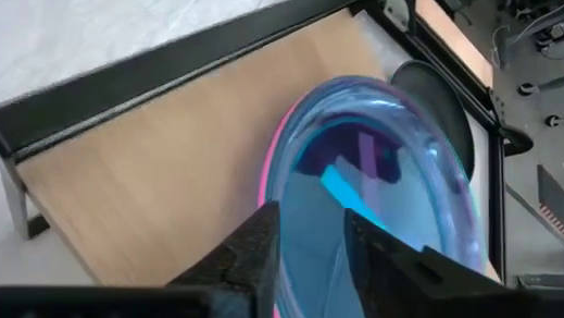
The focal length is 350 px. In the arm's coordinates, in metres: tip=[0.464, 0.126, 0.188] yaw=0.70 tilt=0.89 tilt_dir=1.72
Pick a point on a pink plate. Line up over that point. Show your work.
Pink plate: pixel (270, 188)
Spot straight below the gripper: (152, 252)
Gap right in the picture ≈ 0.001 m
Gap up in the picture ≈ 0.014 m
Picture right, in the arm's axes = (cos(yaw), sin(yaw)) = (cos(0.70), sin(0.70)) = (0.765, 0.644)
Picture up, in the arm's axes = (-sin(yaw), cos(yaw)) = (-0.644, 0.765)
Move = gap right * picture right + gap up * picture up = 0.001 * (0.765, 0.644) + 0.014 * (-0.644, 0.765) = (-0.008, 0.011) m
Goal = tip + move = (0.464, 0.126) + (-0.008, 0.011) = (0.456, 0.137) m
Distance to move = sqrt((-0.008)^2 + 0.011^2) = 0.014 m
Lined up already (within 0.02 m)? 0.014 < 0.02, so yes
